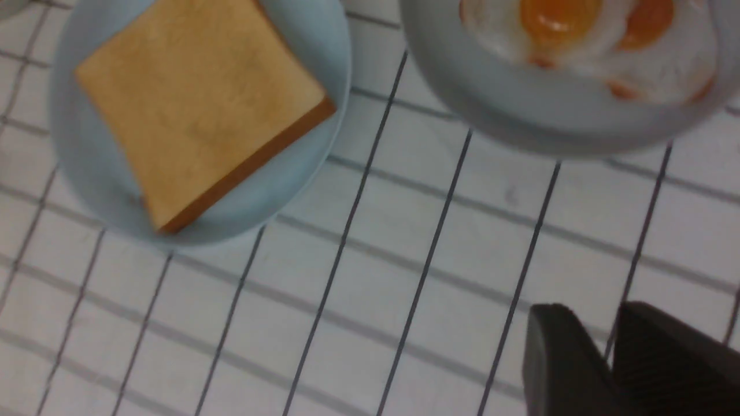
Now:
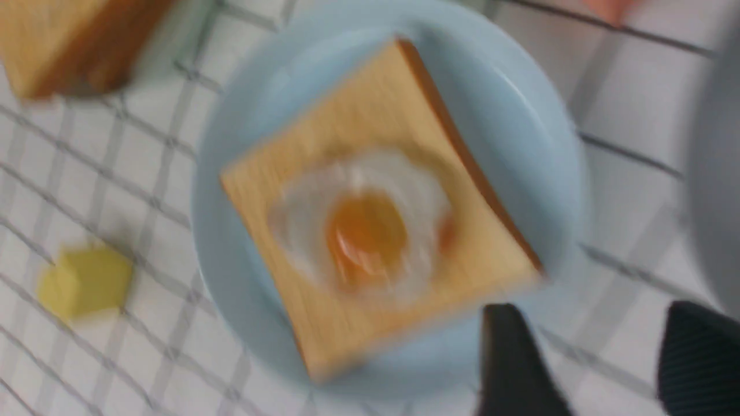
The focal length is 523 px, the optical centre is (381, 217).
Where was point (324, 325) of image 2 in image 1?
[167, 189]
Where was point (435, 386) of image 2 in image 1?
[260, 231]
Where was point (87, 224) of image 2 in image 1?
out of view
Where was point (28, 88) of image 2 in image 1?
out of view
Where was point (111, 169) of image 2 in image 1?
out of view
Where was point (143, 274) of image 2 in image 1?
out of view
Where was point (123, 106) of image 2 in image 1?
out of view
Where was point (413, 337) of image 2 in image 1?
[242, 199]
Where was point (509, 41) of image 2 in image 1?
out of view
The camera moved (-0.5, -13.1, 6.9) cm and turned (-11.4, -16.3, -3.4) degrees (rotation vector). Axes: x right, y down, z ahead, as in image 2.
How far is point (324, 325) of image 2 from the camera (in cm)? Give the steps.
Match in image 1: (167, 189)
Lens distortion: small
Corrected for the turn = (167, 189) rotated by (11.4, 16.3, 3.4) degrees = (328, 79)
Parallax in y = 79 - 325 = -246 px
Pixels from centre = 79 - 217 = -138 px
Depth = (focal length · move down - pixels from centre · move ahead) / parallax = (523 · (-13.1) - (-138) · 6.9) / (-246) = (-6851.3 - (-952.2)) / (-246) = -5899.1 / (-246) = 24.0 cm
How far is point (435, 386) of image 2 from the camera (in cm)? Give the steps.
Match in image 1: (260, 231)
Lens distortion: small
Corrected for the turn = (260, 231) rotated by (11.4, 16.3, 3.4) degrees = (413, 124)
Parallax in y = 124 - 386 = -262 px
Pixels from centre = 124 - 217 = -93 px
Depth = (focal length · move down - pixels from centre · move ahead) / parallax = (523 · (-13.1) - (-93) · 6.9) / (-262) = (-6851.3 - (-641.7)) / (-262) = -6209.6 / (-262) = 23.7 cm
